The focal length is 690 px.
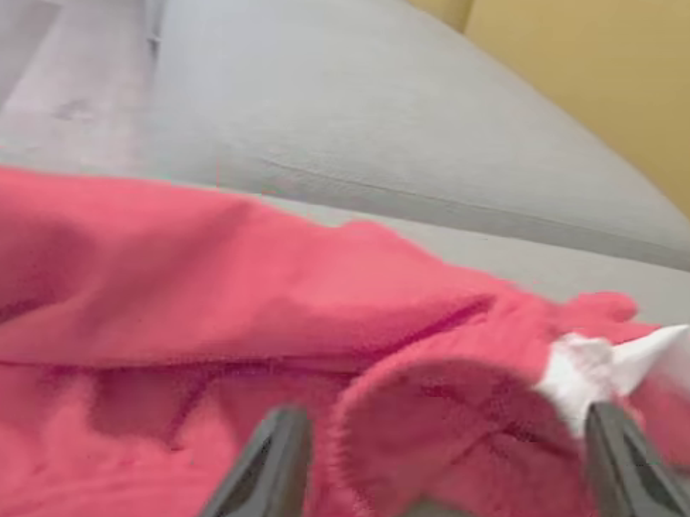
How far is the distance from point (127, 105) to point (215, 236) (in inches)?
59.30

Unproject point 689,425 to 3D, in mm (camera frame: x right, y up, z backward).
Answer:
(118, -57, -220)

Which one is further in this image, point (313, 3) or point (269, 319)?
point (313, 3)

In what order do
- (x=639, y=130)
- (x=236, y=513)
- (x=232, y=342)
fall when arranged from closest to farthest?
(x=236, y=513) < (x=232, y=342) < (x=639, y=130)

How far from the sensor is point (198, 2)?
1054 millimetres

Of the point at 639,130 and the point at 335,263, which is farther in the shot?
the point at 639,130

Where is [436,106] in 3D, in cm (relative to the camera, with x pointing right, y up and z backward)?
(9.4, 15.3, -73.1)

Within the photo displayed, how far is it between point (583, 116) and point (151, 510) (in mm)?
1081

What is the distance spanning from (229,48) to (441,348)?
0.676m

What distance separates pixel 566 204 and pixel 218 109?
0.320m

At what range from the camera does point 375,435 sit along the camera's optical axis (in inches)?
6.95

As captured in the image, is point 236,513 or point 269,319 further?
point 269,319

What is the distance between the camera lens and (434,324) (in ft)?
0.592

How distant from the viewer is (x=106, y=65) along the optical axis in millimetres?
1806

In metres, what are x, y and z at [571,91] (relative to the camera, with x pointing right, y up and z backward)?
(0.370, 0.273, -1.147)

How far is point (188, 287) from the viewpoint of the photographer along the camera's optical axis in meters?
0.179

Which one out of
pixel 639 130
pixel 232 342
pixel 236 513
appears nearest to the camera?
pixel 236 513

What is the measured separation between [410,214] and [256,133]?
139 millimetres

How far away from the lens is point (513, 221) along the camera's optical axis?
0.619 metres

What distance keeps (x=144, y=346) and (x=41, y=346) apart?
0.072 ft

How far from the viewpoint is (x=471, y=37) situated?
5.194ft

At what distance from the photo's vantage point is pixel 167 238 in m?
0.176

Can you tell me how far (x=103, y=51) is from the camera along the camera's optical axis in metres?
1.904
